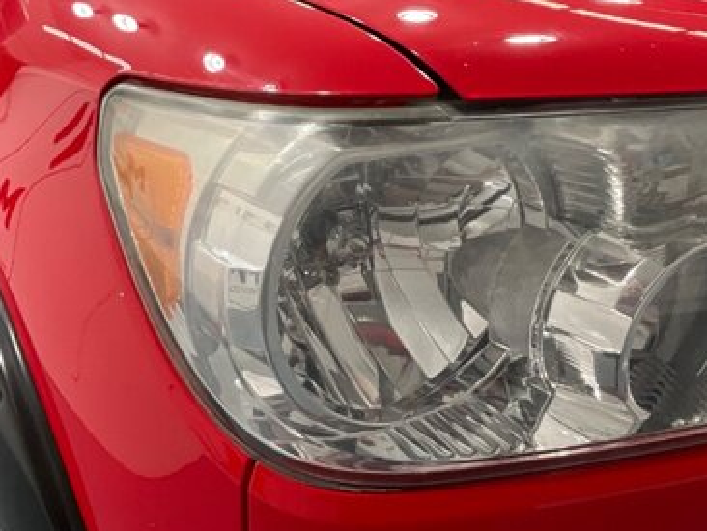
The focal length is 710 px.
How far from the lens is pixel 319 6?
0.43 m

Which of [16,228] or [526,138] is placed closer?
[526,138]

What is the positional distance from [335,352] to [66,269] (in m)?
0.22

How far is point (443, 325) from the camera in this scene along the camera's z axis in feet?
1.41

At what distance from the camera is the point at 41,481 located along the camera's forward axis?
0.57 meters

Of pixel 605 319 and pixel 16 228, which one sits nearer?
pixel 605 319

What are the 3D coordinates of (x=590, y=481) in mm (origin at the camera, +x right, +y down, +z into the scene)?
(144, 130, 432)

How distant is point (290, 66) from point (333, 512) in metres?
0.26

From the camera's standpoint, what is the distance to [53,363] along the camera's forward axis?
1.81 ft

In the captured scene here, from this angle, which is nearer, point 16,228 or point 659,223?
point 659,223

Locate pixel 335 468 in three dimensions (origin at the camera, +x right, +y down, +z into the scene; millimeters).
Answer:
(-9, 115, 417)

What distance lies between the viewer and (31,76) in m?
0.61

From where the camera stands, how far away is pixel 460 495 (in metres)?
0.42

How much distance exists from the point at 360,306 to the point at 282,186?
84 mm

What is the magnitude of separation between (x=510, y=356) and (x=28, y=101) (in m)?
0.45

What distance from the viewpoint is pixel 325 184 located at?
0.40 m

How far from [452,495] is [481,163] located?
0.64ft

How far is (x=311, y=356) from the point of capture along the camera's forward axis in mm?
422

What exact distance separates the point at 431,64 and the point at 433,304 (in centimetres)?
14

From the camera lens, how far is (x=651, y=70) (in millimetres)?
393

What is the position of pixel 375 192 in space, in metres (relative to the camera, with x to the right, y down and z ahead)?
(0.01, -0.04, 0.41)
